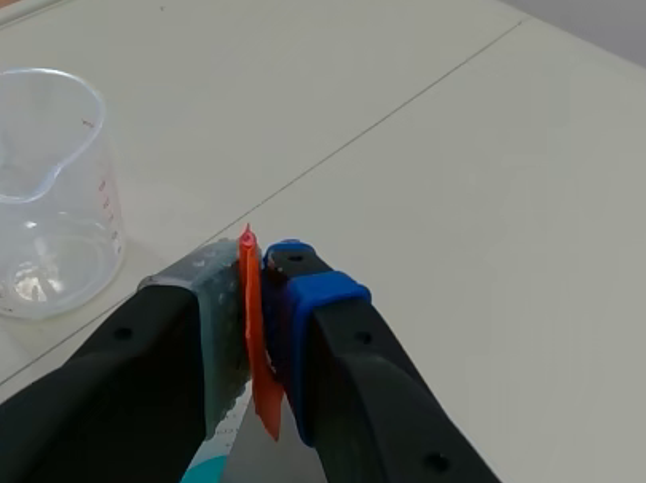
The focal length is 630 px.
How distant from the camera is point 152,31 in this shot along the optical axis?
18.10 inches

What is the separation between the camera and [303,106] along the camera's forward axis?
41.4 centimetres

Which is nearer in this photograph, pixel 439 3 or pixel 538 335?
pixel 538 335

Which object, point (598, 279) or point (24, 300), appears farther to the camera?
point (598, 279)

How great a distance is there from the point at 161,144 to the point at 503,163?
0.21 metres

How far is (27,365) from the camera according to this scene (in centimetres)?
28.6

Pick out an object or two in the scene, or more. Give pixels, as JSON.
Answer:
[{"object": "orange handle", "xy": [252, 335]}]

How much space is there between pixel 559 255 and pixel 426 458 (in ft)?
0.99

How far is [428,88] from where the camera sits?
1.411 feet

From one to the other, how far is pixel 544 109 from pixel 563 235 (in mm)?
110

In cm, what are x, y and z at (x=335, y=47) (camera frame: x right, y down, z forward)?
(0.9, -14.1, 45.6)

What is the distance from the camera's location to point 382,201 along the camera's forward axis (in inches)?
14.30

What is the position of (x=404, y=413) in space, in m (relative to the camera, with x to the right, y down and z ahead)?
(0.009, 0.020, 0.072)

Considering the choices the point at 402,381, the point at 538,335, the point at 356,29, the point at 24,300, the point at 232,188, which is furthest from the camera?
the point at 356,29

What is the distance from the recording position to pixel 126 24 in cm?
46.3

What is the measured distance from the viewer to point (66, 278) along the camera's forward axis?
0.28m

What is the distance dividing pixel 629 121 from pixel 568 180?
3.12 inches

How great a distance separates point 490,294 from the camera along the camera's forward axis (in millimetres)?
326
